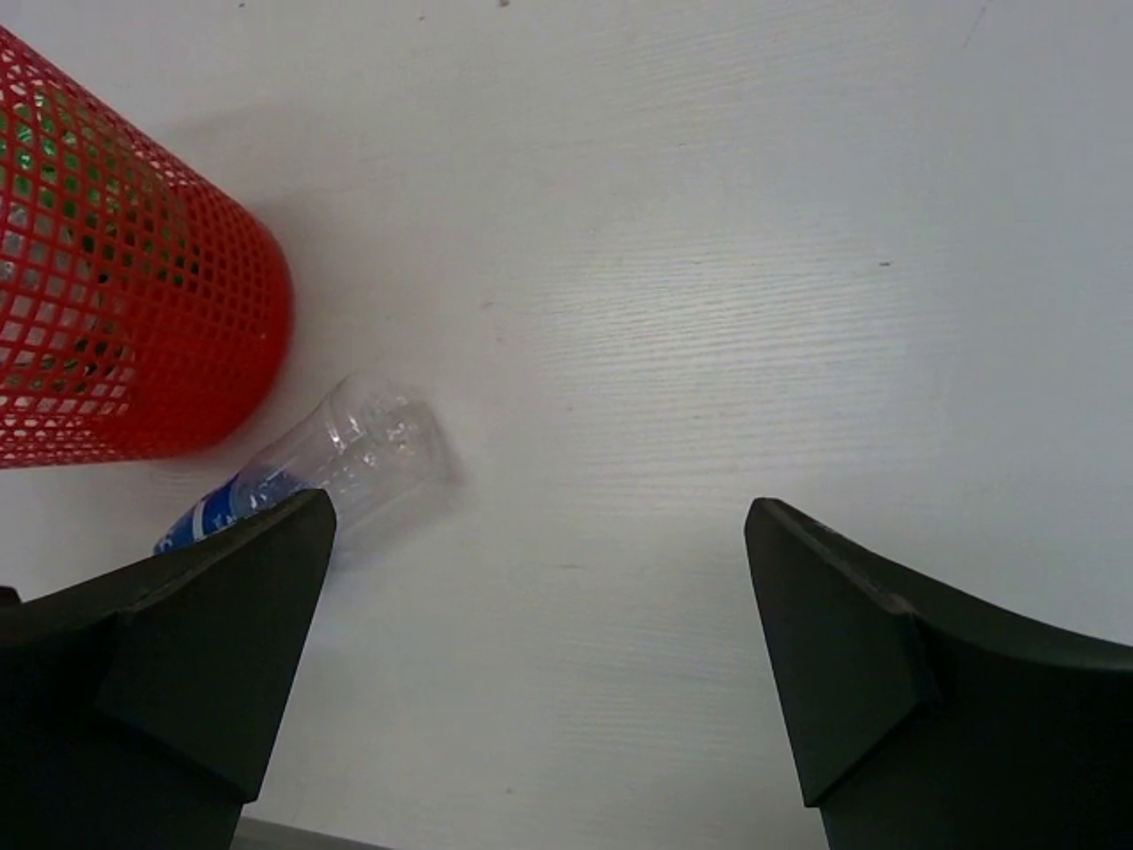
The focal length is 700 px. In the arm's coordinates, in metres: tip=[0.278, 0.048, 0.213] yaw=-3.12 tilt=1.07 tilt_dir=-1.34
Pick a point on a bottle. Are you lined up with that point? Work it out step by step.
Bottle: pixel (367, 443)
Spot straight below the gripper: (702, 528)
Error right in the image ≈ -0.158 m
Error up in the image ≈ 0.041 m
Image right, in the arm's axes = (cos(yaw), sin(yaw)) = (cos(-3.12), sin(-3.12)) = (-1.000, -0.022)
Image up, in the arm's axes = (-sin(yaw), cos(yaw)) = (0.022, -1.000)
Move = error right · image right + error up · image up = -0.158 · (-1.000, -0.022) + 0.041 · (0.022, -1.000) = (0.159, -0.038) m
Target = tip + move = (0.278, 0.048) + (0.159, -0.038) = (0.437, 0.010) m
Distance to move = √(0.159² + (-0.038)²) = 0.163 m
Lined up (within 0.02 m)? 0.163 ≥ 0.02, so no
